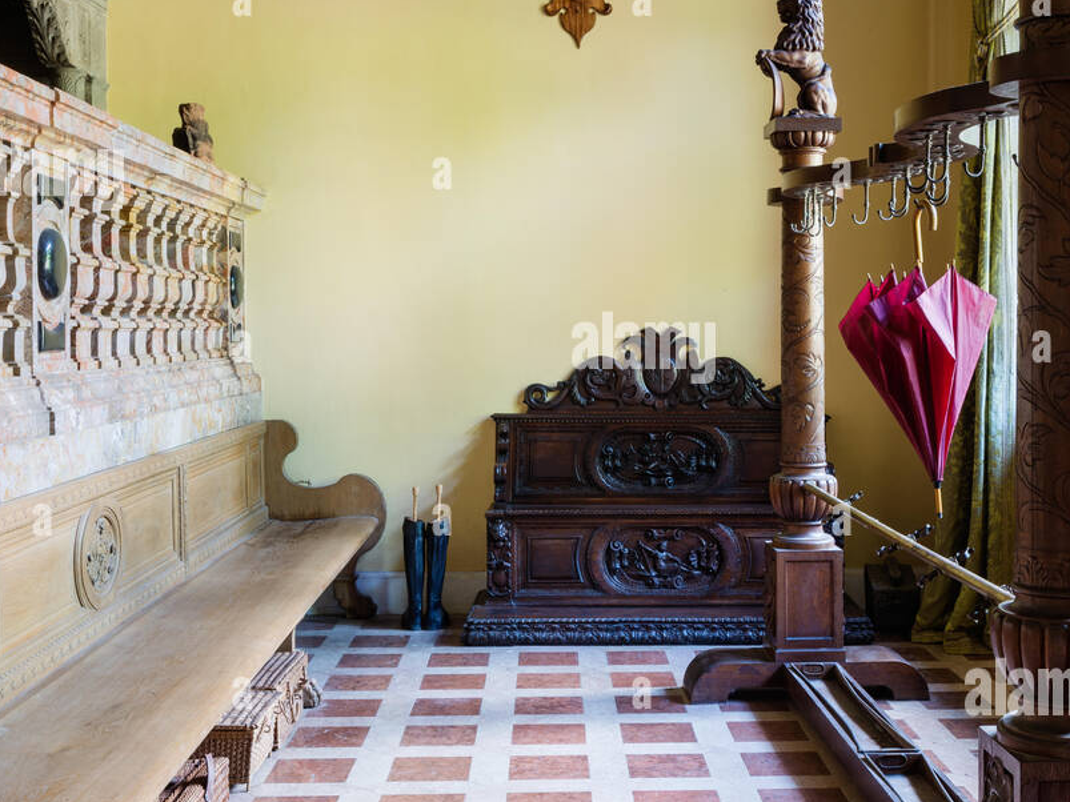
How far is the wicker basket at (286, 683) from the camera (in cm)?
410.2
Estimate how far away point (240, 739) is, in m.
3.461
